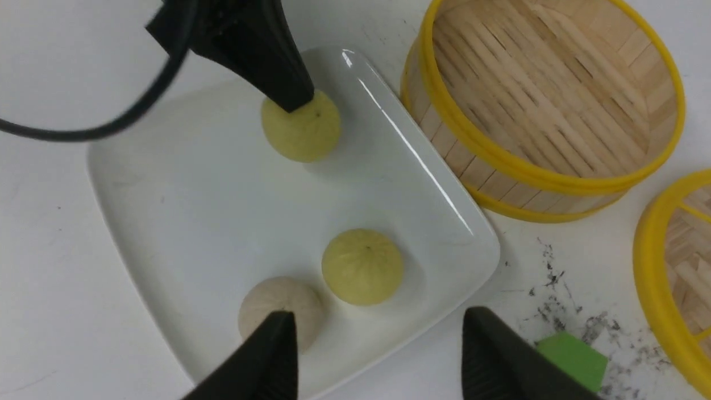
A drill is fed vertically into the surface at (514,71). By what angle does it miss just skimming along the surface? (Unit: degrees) about 89°
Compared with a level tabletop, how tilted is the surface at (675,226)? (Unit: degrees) about 14°
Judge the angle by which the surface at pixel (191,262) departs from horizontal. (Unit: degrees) about 1°
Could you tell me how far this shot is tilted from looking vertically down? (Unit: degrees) about 28°
